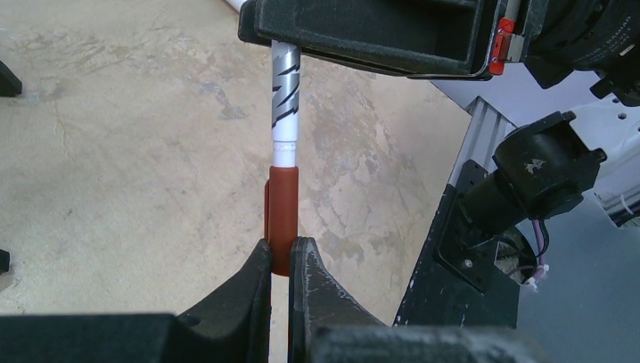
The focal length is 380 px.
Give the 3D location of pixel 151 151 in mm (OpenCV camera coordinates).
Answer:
(-145, -26, 325)

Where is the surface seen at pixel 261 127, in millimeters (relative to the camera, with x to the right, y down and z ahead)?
(-62, -56, 401)

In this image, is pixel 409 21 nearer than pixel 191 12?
Yes

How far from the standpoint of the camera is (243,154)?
37.1 centimetres

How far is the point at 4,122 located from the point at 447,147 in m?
0.500

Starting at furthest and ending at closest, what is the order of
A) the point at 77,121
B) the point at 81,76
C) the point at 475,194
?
the point at 475,194
the point at 81,76
the point at 77,121

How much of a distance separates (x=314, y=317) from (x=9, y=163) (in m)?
0.295

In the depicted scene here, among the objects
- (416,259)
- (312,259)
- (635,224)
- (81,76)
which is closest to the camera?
(312,259)

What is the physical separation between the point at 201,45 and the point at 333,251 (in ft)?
0.902

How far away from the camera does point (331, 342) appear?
33 mm

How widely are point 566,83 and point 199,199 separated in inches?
23.55

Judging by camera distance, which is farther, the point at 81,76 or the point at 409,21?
the point at 81,76

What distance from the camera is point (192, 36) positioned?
43.3 centimetres

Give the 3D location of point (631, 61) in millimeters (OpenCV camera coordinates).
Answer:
(175, -68, 218)

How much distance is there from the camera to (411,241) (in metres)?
0.411

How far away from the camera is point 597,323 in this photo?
0.472m

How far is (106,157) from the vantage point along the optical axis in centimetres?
30.2

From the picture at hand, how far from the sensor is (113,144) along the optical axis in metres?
0.312

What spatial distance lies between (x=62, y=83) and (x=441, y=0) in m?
0.324

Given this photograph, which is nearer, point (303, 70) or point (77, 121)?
point (77, 121)

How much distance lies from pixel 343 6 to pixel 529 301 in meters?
0.428

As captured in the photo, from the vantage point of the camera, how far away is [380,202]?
0.423 m

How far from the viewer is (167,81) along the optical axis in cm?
37.7
